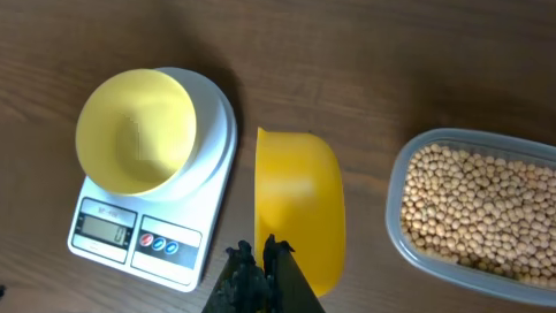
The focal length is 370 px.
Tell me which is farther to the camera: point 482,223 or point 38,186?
point 38,186

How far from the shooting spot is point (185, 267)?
368mm

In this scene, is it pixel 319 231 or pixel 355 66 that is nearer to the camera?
pixel 319 231

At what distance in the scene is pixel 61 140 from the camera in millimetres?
429

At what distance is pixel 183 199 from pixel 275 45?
201mm

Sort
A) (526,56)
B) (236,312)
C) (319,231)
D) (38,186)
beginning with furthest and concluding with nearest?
(38,186)
(526,56)
(319,231)
(236,312)

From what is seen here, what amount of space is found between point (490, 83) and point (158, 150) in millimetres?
345

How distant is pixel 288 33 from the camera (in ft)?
1.40

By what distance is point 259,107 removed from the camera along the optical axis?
41.1 centimetres

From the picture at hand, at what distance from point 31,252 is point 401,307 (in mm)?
398

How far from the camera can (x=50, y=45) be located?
45.8cm

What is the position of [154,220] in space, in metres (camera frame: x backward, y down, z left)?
(-0.377, 0.066, 0.127)

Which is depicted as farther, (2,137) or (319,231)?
(2,137)

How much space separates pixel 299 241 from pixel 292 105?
30.8 centimetres

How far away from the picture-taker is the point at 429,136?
318mm

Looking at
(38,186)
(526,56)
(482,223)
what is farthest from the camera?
(38,186)

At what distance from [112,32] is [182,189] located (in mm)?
236

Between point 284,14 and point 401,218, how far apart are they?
261 millimetres

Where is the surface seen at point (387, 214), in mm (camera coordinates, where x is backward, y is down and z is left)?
(-307, 46, -86)

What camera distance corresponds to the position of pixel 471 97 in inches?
15.42

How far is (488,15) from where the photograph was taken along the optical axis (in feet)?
1.34

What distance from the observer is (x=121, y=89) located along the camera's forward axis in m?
0.35

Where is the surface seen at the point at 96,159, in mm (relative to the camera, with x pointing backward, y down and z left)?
(-349, 3, 177)
